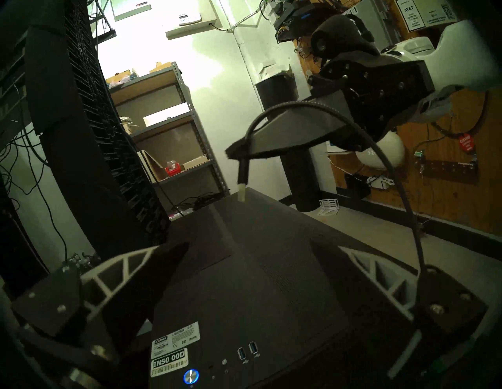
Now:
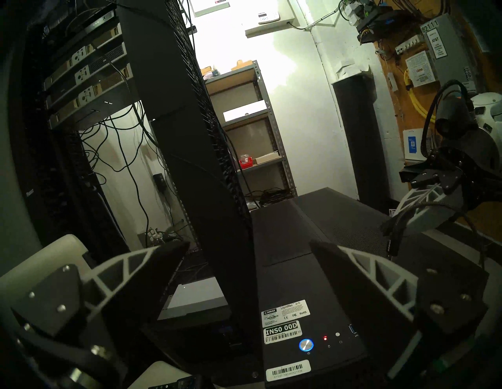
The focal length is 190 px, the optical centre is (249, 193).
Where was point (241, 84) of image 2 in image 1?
[163, 87]
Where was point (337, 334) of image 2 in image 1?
[224, 362]
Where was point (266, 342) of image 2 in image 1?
[152, 375]
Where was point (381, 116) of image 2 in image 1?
hidden
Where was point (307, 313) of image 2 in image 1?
[197, 338]
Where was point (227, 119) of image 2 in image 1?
[147, 124]
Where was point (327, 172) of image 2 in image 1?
[259, 171]
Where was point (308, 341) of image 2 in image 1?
[193, 372]
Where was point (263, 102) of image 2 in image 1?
[185, 104]
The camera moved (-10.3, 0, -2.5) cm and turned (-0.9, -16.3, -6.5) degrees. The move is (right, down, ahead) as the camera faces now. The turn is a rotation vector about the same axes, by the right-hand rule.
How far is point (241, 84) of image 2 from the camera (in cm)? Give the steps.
Same point in image 1: (163, 87)
Lens distortion: too large to triangulate
Estimated depth ≈ 160.1 cm
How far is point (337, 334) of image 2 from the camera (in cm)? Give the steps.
Same point in image 1: (224, 362)
Lens distortion: too large to triangulate
Estimated depth ≈ 20.5 cm
